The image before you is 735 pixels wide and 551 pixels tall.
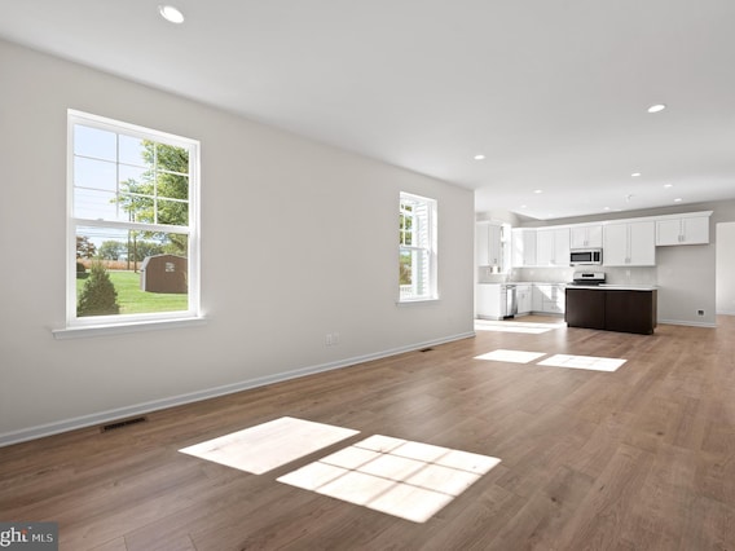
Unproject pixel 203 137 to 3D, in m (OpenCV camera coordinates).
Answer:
(-1.52, -1.29, 3.56)

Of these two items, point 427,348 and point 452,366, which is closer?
point 452,366

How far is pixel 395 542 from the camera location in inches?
62.6

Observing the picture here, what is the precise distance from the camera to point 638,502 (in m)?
1.81

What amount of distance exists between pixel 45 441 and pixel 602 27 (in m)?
4.62

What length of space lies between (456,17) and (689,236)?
8.33 meters

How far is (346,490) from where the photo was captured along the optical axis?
6.53ft

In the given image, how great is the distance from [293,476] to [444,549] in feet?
3.16

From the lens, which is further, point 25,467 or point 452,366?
point 452,366

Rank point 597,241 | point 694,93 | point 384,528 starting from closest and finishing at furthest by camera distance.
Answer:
point 384,528 → point 694,93 → point 597,241

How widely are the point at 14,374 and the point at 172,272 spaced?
4.12 feet

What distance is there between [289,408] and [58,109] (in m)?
2.88

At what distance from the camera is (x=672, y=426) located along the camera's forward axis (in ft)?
8.91

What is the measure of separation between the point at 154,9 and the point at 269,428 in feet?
9.34

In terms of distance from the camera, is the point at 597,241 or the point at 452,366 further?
the point at 597,241

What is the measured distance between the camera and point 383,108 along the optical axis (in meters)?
3.59

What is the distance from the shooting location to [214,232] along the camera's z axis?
11.8 feet

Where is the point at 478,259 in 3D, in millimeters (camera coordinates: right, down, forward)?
(2809, -409, 9349)

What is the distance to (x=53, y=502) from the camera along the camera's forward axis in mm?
1957

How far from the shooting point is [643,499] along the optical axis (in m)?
1.83

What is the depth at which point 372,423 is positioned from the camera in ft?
9.48

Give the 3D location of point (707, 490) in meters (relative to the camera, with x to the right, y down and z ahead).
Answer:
(1.79, 1.13, 1.89)

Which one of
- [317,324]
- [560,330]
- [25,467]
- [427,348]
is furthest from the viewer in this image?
[560,330]
